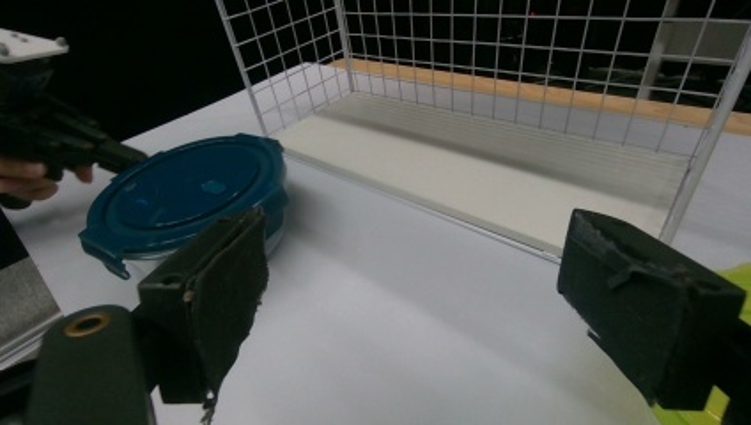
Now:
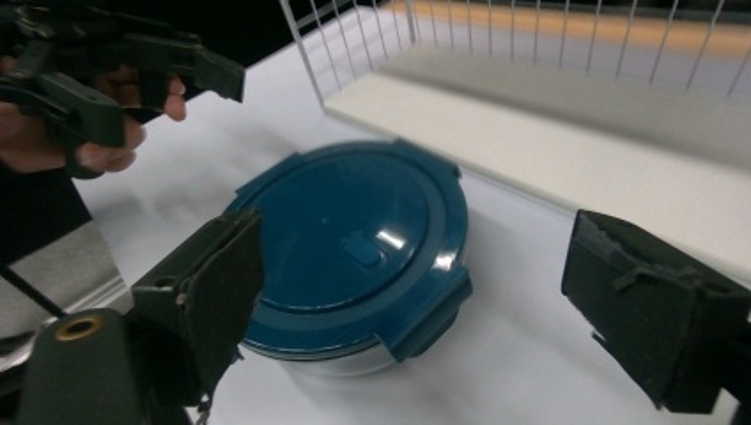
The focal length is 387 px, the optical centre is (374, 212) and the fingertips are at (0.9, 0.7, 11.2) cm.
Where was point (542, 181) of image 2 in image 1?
[456, 202]
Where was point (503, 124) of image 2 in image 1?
[425, 159]
